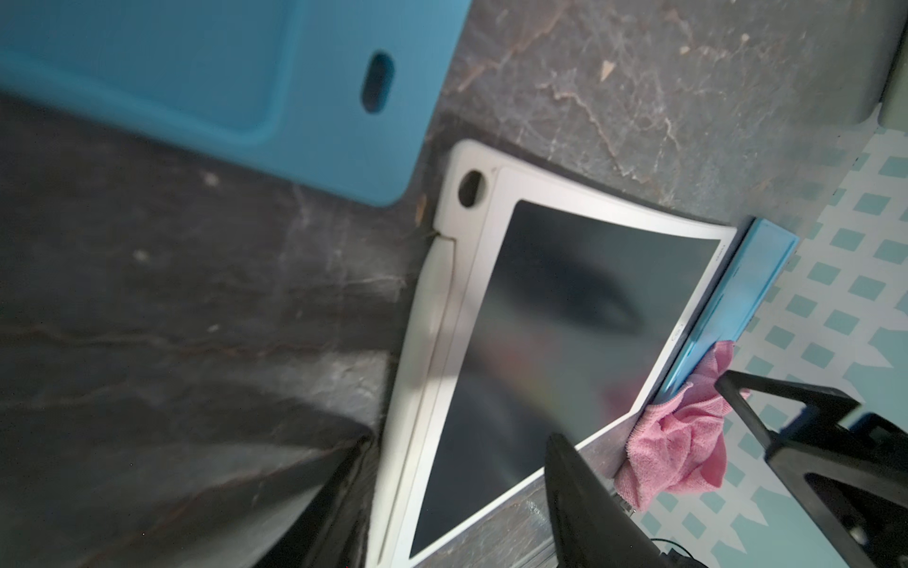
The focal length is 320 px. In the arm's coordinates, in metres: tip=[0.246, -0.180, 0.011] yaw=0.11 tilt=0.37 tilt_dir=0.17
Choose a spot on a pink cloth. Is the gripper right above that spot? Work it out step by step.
Pink cloth: pixel (676, 442)
Spot straight below the gripper: (451, 442)
Gap right in the image ≈ 0.246 m
Gap up in the image ≈ -0.178 m
Image right, in the arm's axes = (cos(yaw), sin(yaw)) = (cos(0.11), sin(0.11)) = (0.994, 0.110)
Image up, in the arm's axes = (-sin(yaw), cos(yaw)) = (-0.110, 0.994)
Move = gap right * image right + gap up * image up = 0.246 * (0.994, 0.110) + (-0.178) * (-0.110, 0.994) = (0.264, -0.150) m
New position = tip + move = (0.246, -0.180) + (0.264, -0.150) = (0.510, -0.330) m
Distance to move = sqrt(0.264^2 + (-0.150)^2) = 0.304 m
Lined up (within 0.02 m)? 0.304 >= 0.02, so no
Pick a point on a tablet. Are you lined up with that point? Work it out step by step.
Tablet: pixel (565, 279)
Spot straight below the gripper: (451, 442)
Gap right in the image ≈ 0.044 m
Gap up in the image ≈ 0.041 m
Image right, in the arm's axes = (cos(yaw), sin(yaw)) = (cos(0.11), sin(0.11)) = (0.994, 0.110)
Image up, in the arm's axes = (-sin(yaw), cos(yaw)) = (-0.110, 0.994)
Move = gap right * image right + gap up * image up = 0.044 * (0.994, 0.110) + 0.041 * (-0.110, 0.994) = (0.039, 0.046) m
New position = tip + move = (0.246, -0.180) + (0.039, 0.046) = (0.285, -0.134) m
Distance to move = sqrt(0.039^2 + 0.046^2) = 0.060 m
Lined up (within 0.02 m)? 0.060 >= 0.02, so no
